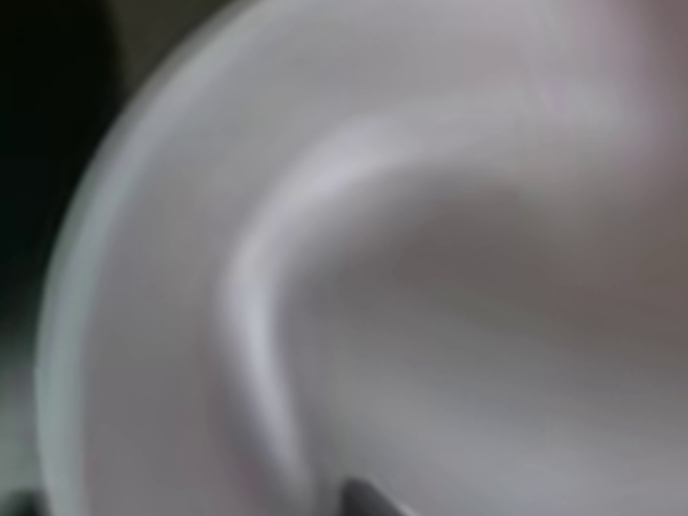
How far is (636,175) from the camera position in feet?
0.504

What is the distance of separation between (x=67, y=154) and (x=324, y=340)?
57mm

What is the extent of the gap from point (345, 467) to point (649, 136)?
7.5cm

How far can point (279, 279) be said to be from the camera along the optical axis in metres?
0.155

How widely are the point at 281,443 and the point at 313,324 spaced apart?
23mm

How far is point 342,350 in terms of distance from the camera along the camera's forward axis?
15.6 centimetres

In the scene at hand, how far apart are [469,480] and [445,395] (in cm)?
1.5

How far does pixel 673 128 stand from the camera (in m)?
0.150

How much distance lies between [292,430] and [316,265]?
3.0 centimetres

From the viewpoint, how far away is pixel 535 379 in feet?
0.518

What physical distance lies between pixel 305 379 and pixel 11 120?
72 millimetres

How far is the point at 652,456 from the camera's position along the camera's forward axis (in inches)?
6.21

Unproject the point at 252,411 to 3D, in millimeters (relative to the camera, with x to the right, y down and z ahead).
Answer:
(-17, 28, 157)

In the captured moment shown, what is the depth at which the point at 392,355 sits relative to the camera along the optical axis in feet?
0.514

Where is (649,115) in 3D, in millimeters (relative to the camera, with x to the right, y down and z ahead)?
(48, -23, 149)

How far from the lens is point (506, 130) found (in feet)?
0.492

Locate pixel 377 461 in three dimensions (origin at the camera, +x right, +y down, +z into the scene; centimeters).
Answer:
(0.5, 3.6, 15.6)

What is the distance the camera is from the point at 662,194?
154 mm
